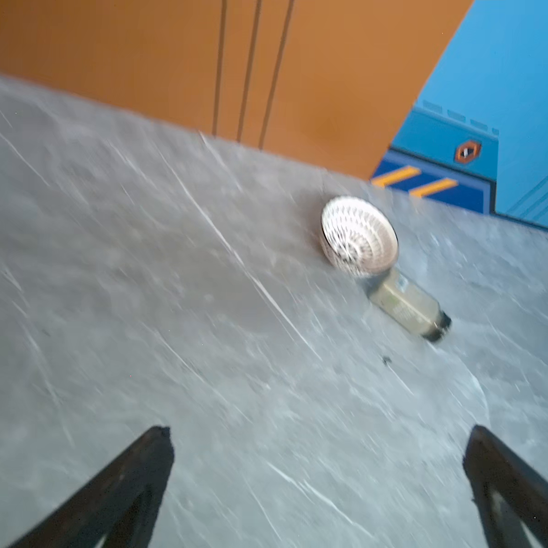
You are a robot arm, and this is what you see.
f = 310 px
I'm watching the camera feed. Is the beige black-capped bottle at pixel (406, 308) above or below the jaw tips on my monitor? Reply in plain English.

The beige black-capped bottle at pixel (406, 308) appears above the jaw tips in the photo.

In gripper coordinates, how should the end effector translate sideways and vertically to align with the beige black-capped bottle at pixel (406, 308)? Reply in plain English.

The gripper should go 12 cm to the right and 14 cm down.

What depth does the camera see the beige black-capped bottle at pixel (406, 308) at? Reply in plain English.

40 cm, roughly.

